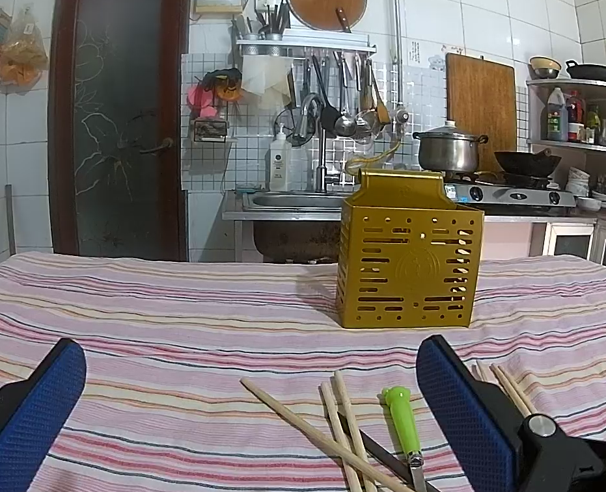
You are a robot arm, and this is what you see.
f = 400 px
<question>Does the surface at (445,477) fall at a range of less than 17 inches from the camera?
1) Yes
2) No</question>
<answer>1</answer>
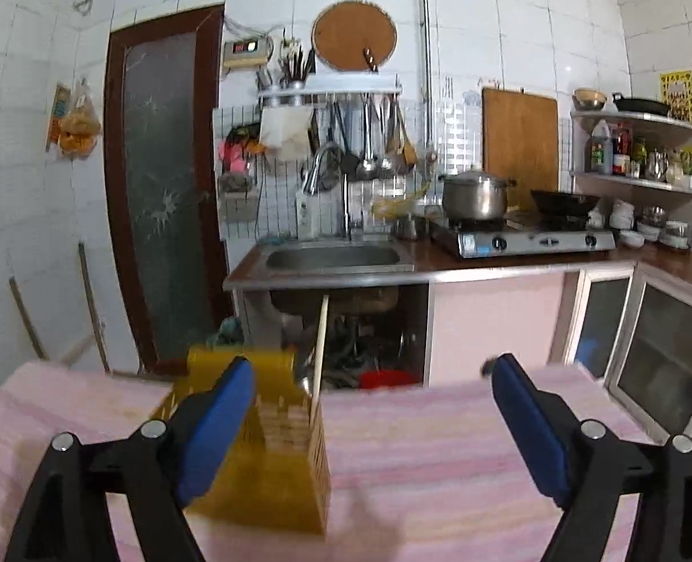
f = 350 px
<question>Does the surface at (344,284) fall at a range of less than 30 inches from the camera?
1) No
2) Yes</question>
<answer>1</answer>
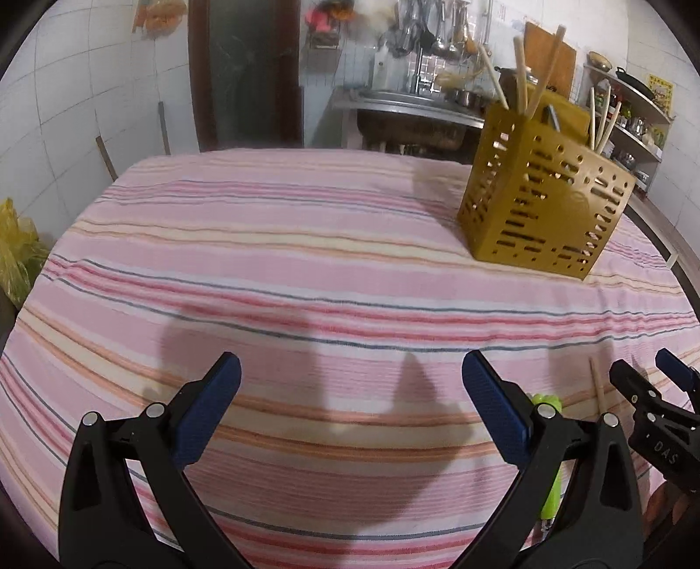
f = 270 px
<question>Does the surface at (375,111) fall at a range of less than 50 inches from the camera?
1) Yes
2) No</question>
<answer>1</answer>
